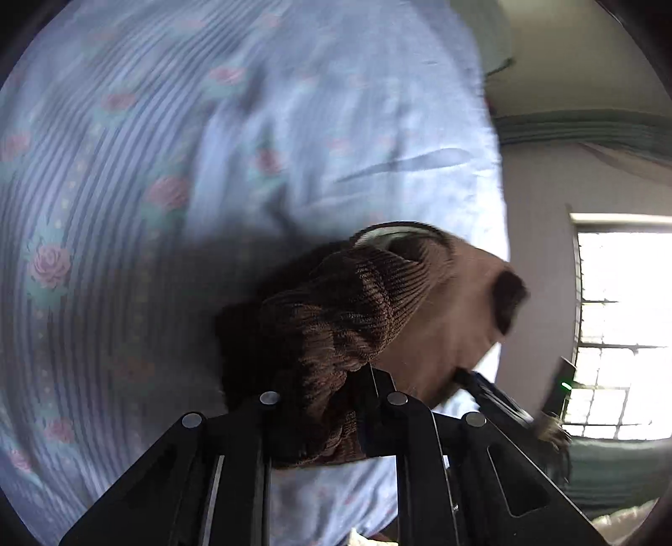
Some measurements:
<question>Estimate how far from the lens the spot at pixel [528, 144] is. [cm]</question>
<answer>136.1 cm.</answer>
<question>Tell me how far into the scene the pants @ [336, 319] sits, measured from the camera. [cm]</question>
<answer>9.6 cm.</answer>
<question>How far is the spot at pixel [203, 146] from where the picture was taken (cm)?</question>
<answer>11.7 cm.</answer>
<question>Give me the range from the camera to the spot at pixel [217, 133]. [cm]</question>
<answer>12.1 cm.</answer>
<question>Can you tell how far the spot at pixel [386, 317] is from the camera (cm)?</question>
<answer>9.9 cm.</answer>
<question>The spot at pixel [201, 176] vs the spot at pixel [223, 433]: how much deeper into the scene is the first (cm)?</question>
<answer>5.6 cm.</answer>
